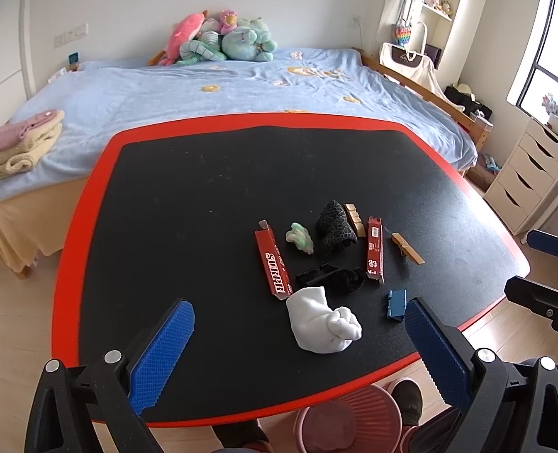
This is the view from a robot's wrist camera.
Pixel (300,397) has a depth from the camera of 18.0 centimetres.
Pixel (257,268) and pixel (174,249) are 9.7 centimetres apart.
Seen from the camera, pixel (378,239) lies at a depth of 29.0 centimetres.
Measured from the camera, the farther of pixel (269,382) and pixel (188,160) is pixel (188,160).
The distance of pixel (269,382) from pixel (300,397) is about 2.9 centimetres.
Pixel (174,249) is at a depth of 27.0 centimetres.
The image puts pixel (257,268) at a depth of 26.6 centimetres.
